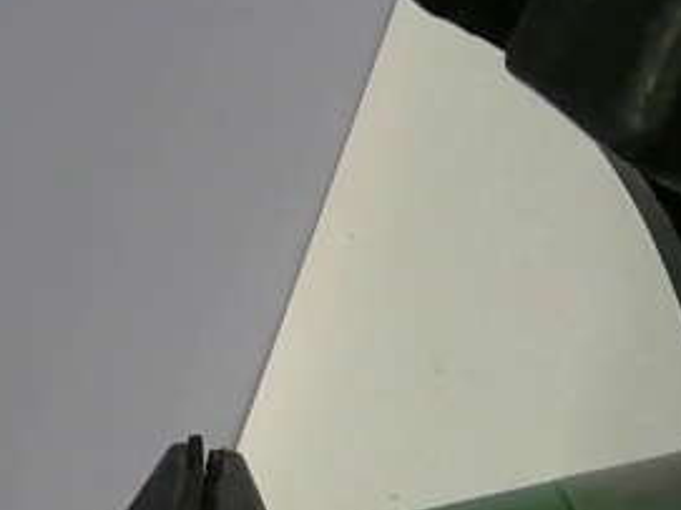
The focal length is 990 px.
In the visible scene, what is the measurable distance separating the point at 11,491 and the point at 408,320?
269 mm

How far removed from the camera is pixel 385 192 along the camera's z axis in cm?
68.5

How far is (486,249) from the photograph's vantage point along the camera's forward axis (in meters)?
0.615

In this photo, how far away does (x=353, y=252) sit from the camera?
0.685 metres

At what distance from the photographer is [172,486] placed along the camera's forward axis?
12.0 cm

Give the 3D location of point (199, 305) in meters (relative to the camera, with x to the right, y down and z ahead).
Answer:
(-0.095, 0.034, 0.656)

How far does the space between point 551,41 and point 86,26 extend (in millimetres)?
531

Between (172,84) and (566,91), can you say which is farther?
(172,84)

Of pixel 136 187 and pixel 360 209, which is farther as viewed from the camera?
pixel 360 209

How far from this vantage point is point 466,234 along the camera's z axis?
0.628 meters

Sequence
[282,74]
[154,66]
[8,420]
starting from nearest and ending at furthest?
[8,420] → [154,66] → [282,74]

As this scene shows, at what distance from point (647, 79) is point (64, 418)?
569mm

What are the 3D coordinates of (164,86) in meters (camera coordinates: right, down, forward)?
(-0.110, -0.103, 0.616)

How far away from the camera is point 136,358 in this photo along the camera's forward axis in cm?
62.6

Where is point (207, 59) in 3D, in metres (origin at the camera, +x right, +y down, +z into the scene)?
(-0.086, -0.124, 0.637)

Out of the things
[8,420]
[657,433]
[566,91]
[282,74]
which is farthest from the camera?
[282,74]

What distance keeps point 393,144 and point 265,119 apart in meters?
0.091

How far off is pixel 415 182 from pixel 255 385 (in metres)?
0.182

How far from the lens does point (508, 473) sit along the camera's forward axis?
549 mm

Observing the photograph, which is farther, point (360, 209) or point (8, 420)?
point (360, 209)

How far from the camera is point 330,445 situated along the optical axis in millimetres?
637

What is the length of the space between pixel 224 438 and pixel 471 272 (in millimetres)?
212

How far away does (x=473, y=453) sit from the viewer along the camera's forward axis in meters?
0.568
